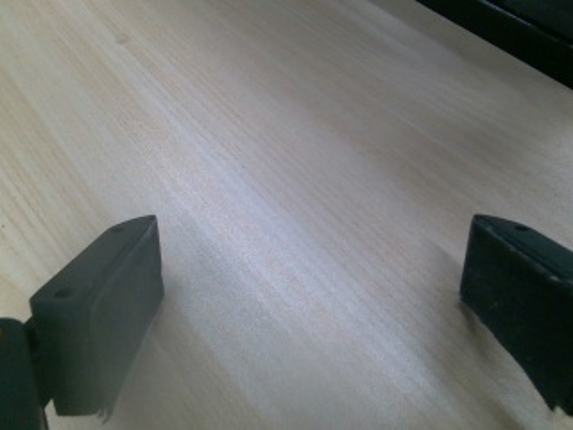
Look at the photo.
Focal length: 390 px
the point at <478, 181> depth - 12 centimeters.
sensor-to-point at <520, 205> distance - 12 centimeters.
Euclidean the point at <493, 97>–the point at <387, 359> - 10 centimeters.
